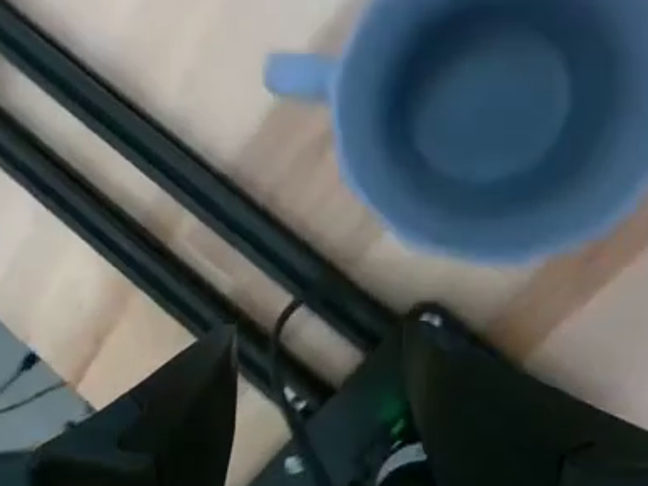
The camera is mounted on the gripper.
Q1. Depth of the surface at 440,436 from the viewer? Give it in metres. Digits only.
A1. 0.090

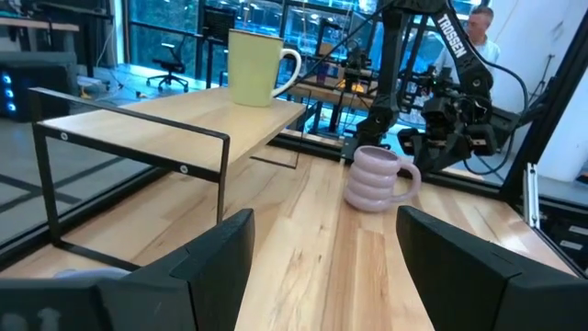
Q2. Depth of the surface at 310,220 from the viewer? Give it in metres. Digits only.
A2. 0.496

